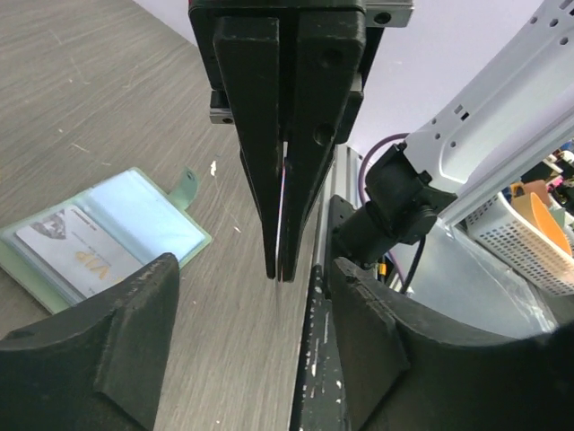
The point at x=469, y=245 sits 802 millimeters from the camera.
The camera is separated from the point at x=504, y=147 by 667 millimeters.
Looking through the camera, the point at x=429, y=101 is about 698 millimeters away.
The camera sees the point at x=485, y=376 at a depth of 51 millimeters.
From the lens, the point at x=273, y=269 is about 194 millimeters away.
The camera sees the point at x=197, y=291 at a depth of 326 millimeters.
